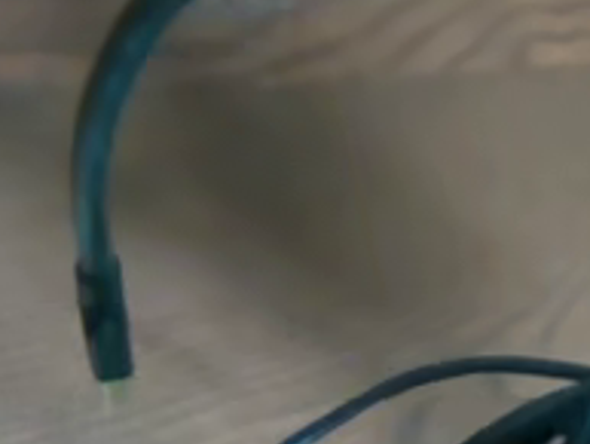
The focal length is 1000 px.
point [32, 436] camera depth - 16 inches
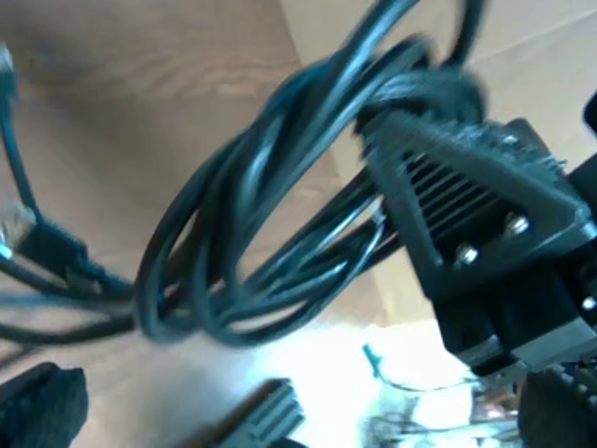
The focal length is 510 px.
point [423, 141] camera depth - 7 inches
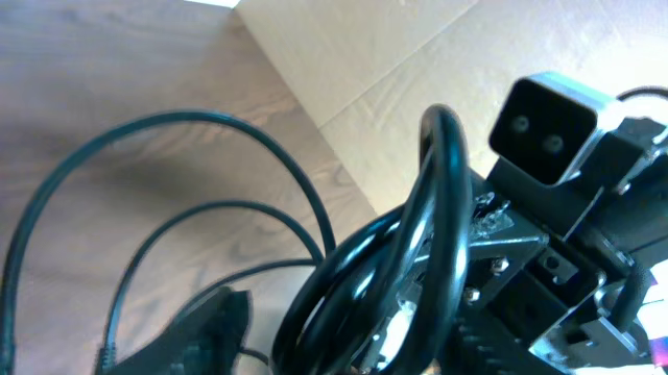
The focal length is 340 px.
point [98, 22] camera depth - 23 inches
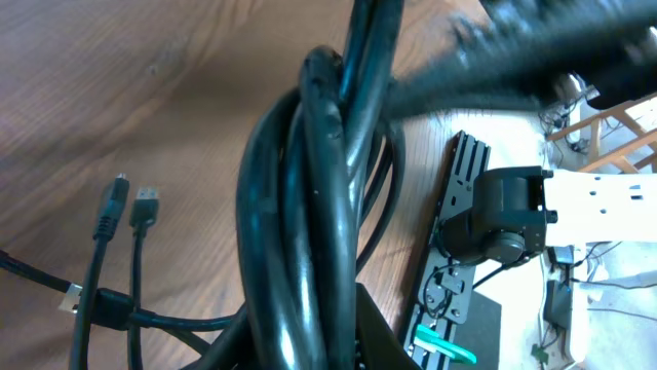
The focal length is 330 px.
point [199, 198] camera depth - 15 inches
